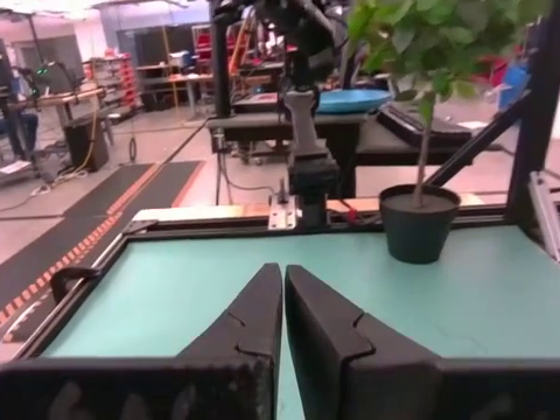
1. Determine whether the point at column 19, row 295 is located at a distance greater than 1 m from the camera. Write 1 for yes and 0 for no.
1
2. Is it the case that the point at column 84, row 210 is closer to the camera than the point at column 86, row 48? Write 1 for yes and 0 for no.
1
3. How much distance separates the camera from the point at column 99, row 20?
4.71 m.
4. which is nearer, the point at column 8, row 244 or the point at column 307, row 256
The point at column 307, row 256.
